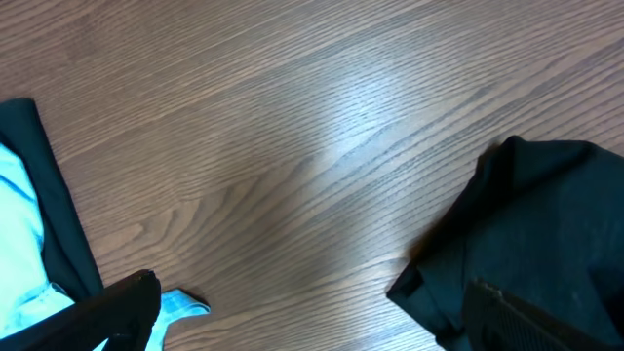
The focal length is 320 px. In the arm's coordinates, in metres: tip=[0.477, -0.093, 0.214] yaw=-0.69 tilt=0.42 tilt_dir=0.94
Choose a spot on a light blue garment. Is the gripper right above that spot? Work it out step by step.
Light blue garment: pixel (33, 297)
Where the gripper would land: (317, 201)
Gap right in the picture ~ -0.274 m
Gap up in the picture ~ -0.095 m
Picture right, in the arm's axes = (cos(yaw), sin(yaw)) = (cos(-0.69), sin(-0.69)) = (0.771, -0.637)
Picture up, in the arm's axes = (-sin(yaw), cos(yaw)) = (0.637, 0.771)
Move = gap right * picture right + gap up * picture up = -0.274 * (0.771, -0.637) + (-0.095) * (0.637, 0.771) = (-0.272, 0.101) m
Goal = tip + move = (0.477, -0.093) + (-0.272, 0.101) = (0.205, 0.008) m
Length of the move = sqrt((-0.272)**2 + 0.101**2) = 0.290 m
Lined up (within 0.02 m)? 0.290 >= 0.02, so no
